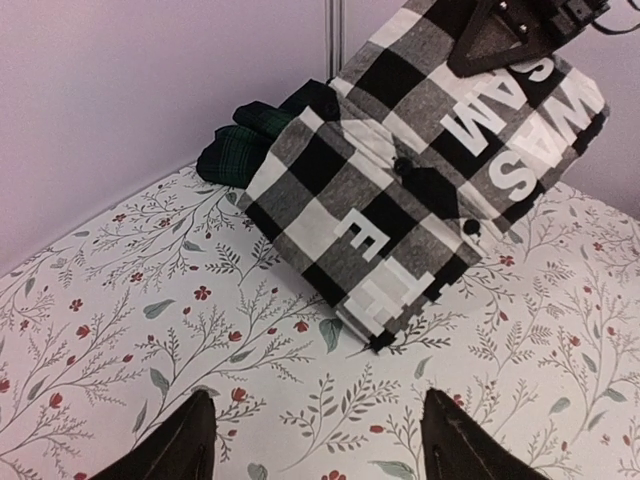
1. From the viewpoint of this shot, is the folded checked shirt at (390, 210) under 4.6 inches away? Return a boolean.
False
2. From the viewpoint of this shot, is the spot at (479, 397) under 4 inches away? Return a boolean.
False
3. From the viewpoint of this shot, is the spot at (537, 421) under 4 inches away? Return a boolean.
False
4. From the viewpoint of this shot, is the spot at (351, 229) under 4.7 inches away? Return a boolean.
False
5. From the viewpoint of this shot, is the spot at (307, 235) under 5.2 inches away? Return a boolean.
False
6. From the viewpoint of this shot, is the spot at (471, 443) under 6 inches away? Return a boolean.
True
